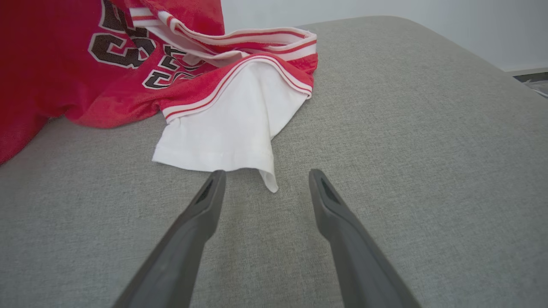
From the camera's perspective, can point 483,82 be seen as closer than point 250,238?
No

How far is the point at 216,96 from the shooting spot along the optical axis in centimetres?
18.6

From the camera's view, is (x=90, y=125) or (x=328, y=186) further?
(x=90, y=125)

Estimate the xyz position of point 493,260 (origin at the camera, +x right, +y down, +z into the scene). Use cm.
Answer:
(13.6, 6.7, 12.2)

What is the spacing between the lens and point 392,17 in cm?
39.0

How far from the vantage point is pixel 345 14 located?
51.2cm

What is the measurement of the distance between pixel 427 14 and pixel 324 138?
2.040 ft

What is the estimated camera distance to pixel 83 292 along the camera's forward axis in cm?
12.5

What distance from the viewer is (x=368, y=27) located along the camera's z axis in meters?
0.336

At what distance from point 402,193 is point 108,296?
201 millimetres

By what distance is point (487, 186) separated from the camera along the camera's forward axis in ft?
0.477

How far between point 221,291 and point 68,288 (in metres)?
0.100

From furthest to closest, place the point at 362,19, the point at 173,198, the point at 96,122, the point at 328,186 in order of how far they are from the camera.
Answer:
the point at 362,19, the point at 96,122, the point at 173,198, the point at 328,186

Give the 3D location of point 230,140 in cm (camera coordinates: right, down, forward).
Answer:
(-3.3, -0.9, 16.4)

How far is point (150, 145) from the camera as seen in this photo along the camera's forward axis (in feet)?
0.599

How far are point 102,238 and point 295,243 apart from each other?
0.131 metres

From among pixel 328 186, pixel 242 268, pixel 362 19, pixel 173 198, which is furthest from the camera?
pixel 362 19

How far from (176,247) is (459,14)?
823 millimetres

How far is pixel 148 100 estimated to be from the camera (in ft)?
0.643

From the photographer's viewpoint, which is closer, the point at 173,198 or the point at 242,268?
the point at 242,268

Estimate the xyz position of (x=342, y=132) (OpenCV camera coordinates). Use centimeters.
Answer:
(5.9, -1.7, 17.9)

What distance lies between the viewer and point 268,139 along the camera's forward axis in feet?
0.518

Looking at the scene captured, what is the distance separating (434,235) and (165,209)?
0.181 meters
